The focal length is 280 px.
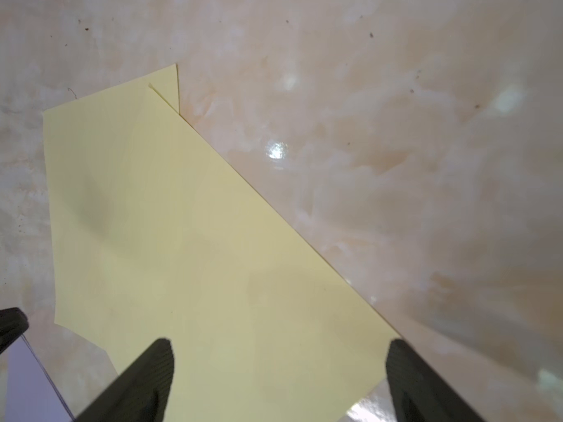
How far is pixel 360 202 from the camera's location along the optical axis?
0.372 feet

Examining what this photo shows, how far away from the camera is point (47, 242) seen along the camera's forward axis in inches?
11.04

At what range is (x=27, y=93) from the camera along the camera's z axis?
0.281m

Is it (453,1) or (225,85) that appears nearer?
(453,1)

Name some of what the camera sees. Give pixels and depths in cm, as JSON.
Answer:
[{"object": "yellow papers", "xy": [192, 242], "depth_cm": 16.7}]

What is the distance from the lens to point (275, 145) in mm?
132

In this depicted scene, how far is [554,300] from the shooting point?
8.5cm

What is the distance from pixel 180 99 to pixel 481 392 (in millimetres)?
189

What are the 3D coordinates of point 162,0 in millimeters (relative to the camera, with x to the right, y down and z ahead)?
(-73, -121, 166)

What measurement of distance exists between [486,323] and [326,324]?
5.9 cm

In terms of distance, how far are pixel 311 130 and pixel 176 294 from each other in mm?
129

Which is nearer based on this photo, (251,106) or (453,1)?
(453,1)

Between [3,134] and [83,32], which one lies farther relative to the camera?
[3,134]

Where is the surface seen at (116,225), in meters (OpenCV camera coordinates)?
(-0.125, 0.010, 0.210)

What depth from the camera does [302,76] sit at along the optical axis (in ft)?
0.401

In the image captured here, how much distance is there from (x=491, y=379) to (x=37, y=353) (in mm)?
425

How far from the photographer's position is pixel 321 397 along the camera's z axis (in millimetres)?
130

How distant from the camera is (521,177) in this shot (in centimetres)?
8.7
